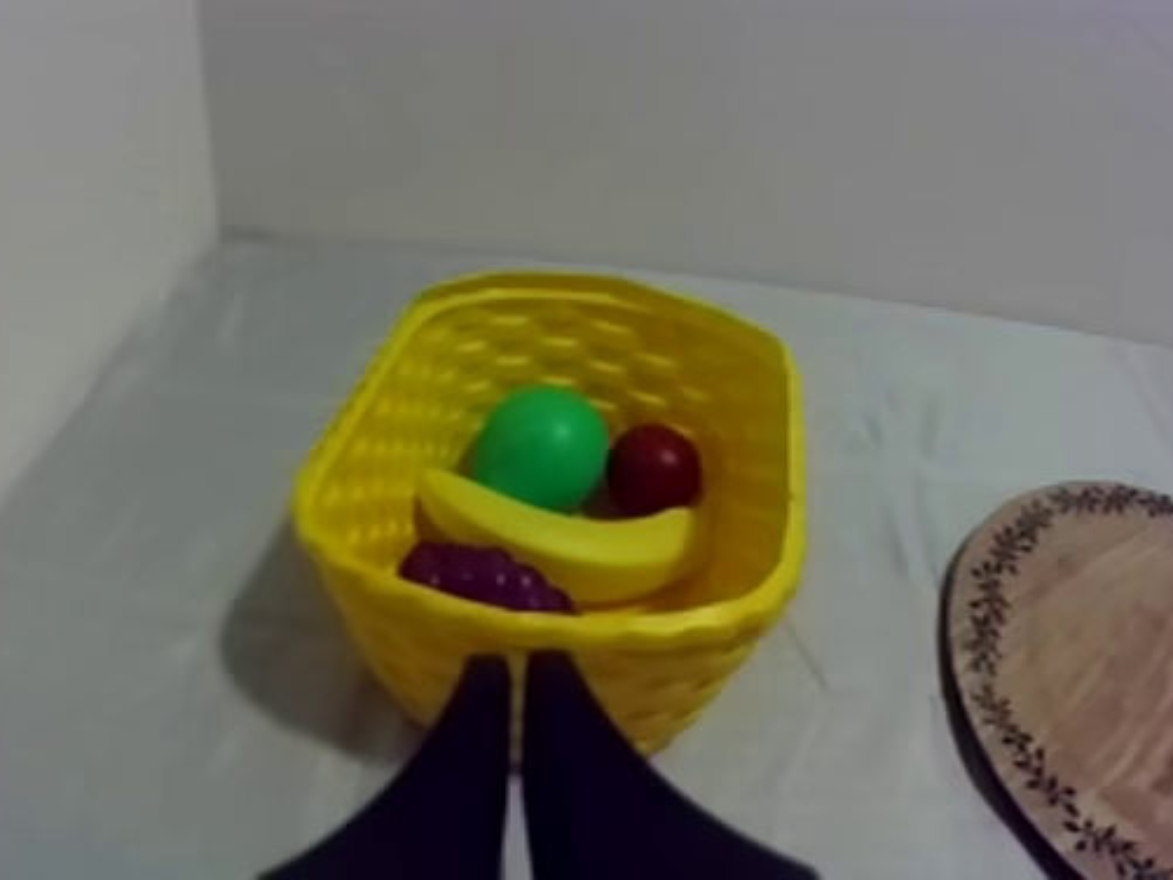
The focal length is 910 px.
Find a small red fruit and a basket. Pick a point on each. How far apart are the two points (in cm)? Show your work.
Small red fruit: pixel (652, 466), depth ≈ 45.1 cm
Basket: pixel (668, 361), depth ≈ 46.6 cm
Gap across the image ≈ 5.6 cm
Depth gap = 46.6 - 45.1 = 1.5 cm
Total distance = sqrt(gap across the image^2 + depth gap^2) = sqrt(5.6^2 + 1.5^2) = 5.8 cm
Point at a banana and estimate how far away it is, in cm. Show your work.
Location: (607, 560)
Opposite edges: (437, 525), (694, 565)
Size in pixels = sqrt((694 - 437)^2 + (565 - 525)^2) = 260 px
Actual size ≈ 12.4 cm
Distance from the camera = focal length * actual size / size in pixels = 910 * 12.4 / 260 = 43.4 cm
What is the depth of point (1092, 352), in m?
0.599
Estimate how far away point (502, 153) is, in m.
0.674
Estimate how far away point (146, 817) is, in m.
0.340
